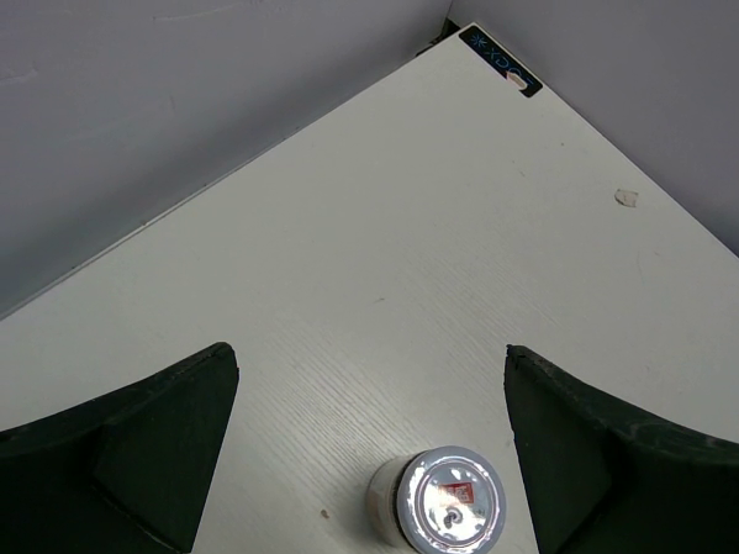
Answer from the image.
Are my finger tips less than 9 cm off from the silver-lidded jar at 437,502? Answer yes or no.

no

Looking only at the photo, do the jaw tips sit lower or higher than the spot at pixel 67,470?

higher

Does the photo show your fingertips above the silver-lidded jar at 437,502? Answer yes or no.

yes

